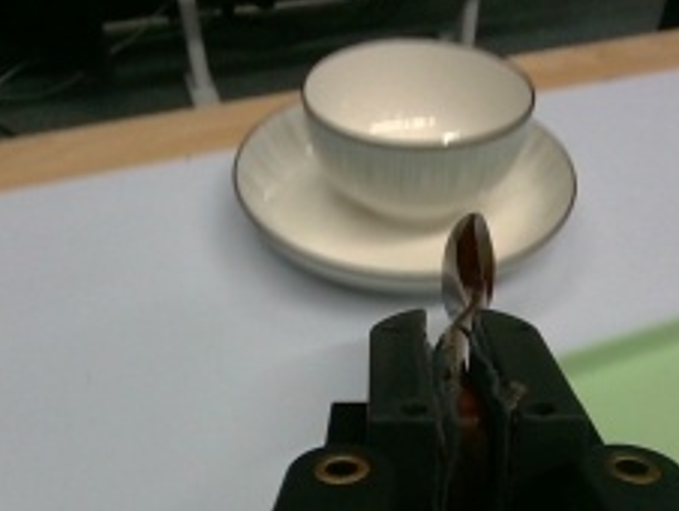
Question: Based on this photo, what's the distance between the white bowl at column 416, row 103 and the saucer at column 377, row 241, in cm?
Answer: Around 8.7 centimeters.

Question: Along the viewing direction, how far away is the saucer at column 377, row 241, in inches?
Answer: About 13.4 inches from the camera.

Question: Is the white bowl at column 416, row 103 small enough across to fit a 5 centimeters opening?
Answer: no

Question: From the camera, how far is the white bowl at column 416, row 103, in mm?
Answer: The white bowl at column 416, row 103 sits about 364 millimeters away.

